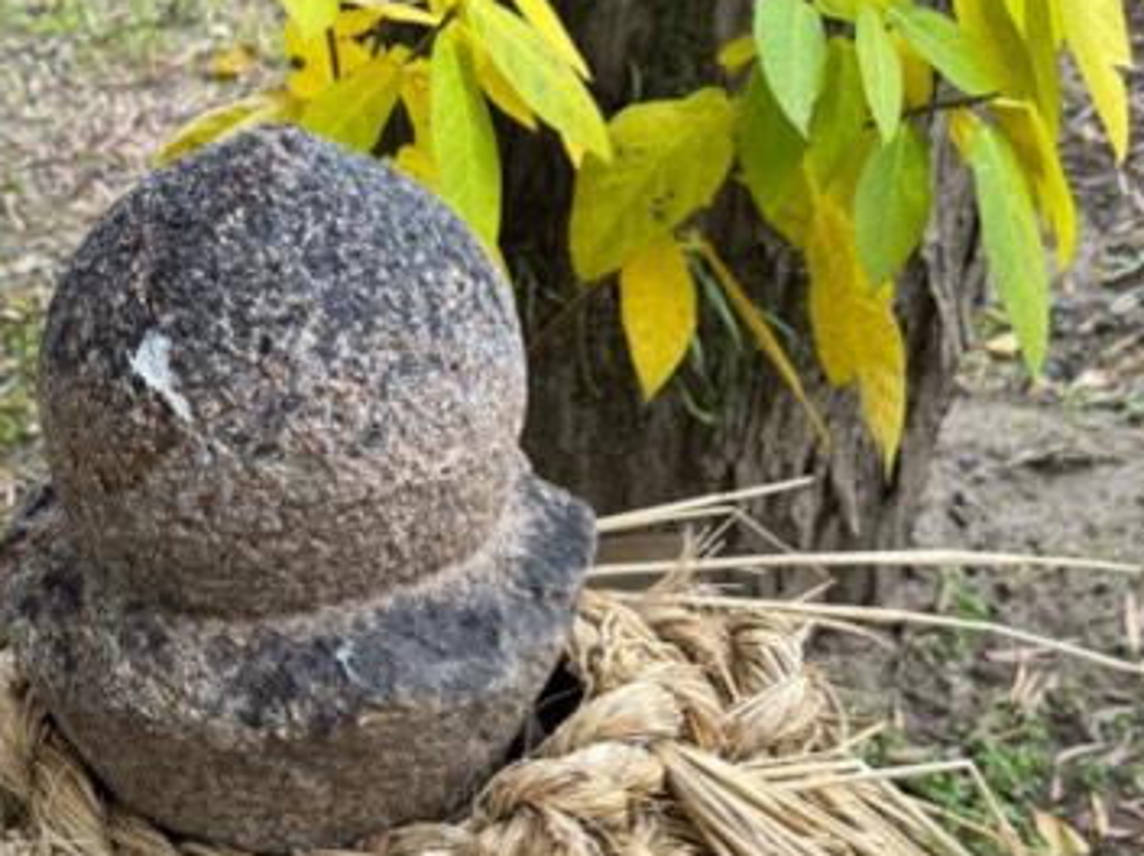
Query: how far apart pixel (296, 494) and the yellow leaf at (1084, 1)
A rough figure will do.
Result: 0.35 m
Query: Taking 1.3 m as the threshold, is the yellow leaf at (1084, 1) beyond it from the camera? Yes or no?
Result: no
Query: I want the one farther from the camera, pixel (640, 11) or the large granite stone at (299, 682).
Result: pixel (640, 11)
Query: the camera and pixel (270, 770) more than 0.34 m apart? Yes or no?
Result: yes
Query: how far away is pixel (296, 494) from the camera in this shot
A rough figure will do.
Result: 0.77 m
